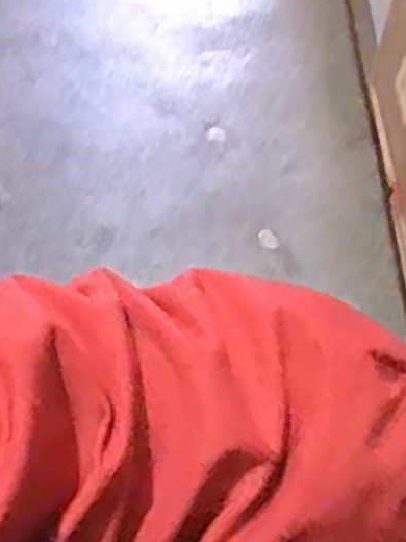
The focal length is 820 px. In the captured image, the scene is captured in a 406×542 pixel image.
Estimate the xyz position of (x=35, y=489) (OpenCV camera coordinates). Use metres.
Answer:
(-0.049, 0.064, 0.236)

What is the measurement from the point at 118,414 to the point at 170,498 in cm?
3.6

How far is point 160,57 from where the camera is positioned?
999 millimetres

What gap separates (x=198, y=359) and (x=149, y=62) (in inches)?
31.02

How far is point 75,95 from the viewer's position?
975mm

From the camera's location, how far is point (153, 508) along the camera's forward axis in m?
0.249

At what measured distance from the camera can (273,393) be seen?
0.882ft

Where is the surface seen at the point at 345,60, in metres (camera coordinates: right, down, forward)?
(0.169, -0.250, 1.005)

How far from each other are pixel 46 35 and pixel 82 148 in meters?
0.180

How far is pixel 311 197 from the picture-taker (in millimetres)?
936

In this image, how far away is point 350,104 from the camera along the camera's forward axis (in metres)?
0.989

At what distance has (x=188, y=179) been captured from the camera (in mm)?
916

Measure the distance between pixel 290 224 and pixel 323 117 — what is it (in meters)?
0.150

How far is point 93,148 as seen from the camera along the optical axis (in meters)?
0.938

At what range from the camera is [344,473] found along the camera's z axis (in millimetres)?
262

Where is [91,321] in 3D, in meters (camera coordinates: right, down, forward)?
(-0.034, 0.015, 0.244)

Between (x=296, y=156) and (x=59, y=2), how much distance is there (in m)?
0.366
